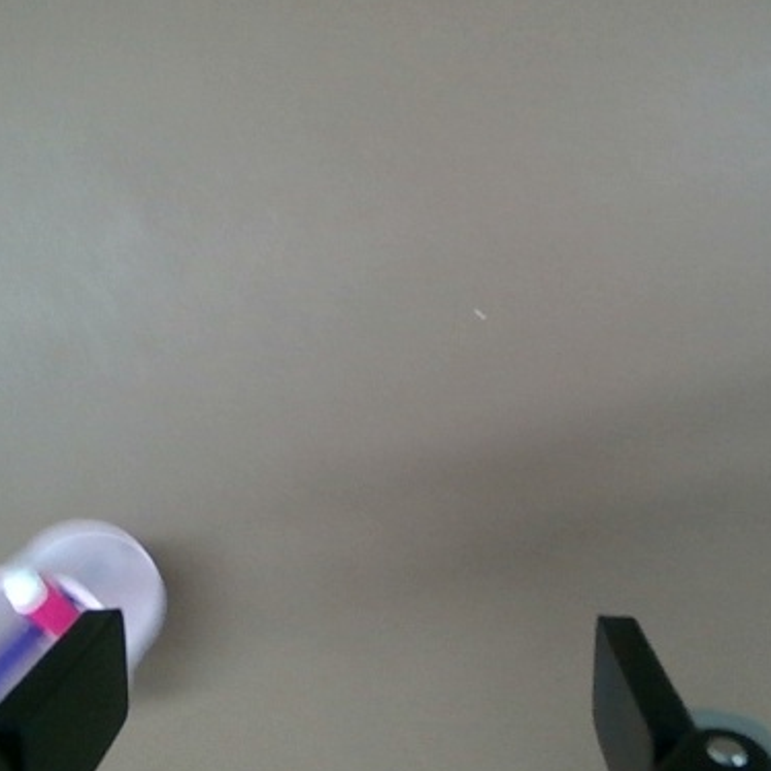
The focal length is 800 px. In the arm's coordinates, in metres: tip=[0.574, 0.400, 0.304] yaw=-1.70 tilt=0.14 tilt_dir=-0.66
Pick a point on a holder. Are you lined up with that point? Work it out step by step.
Holder: at (95, 572)
Going straight down, the gripper lands at: (363, 445)
Offset right in the picture ≈ -0.148 m
Offset up in the picture ≈ -0.064 m
Picture right, in the arm's axes = (cos(yaw), sin(yaw)) = (cos(-1.70), sin(-1.70)) = (-0.129, -0.992)
Picture up, in the arm's axes = (-sin(yaw), cos(yaw)) = (0.992, -0.129)
Move = offset right * picture right + offset up * picture up = -0.148 * (-0.129, -0.992) + (-0.064) * (0.992, -0.129) = (-0.044, 0.155) m
New position = tip + move = (0.574, 0.400) + (-0.044, 0.155) = (0.530, 0.555) m
Distance to move = sqrt((-0.044)^2 + 0.155^2) = 0.161 m
Lined up (within 0.02 m)? 0.161 >= 0.02, so no
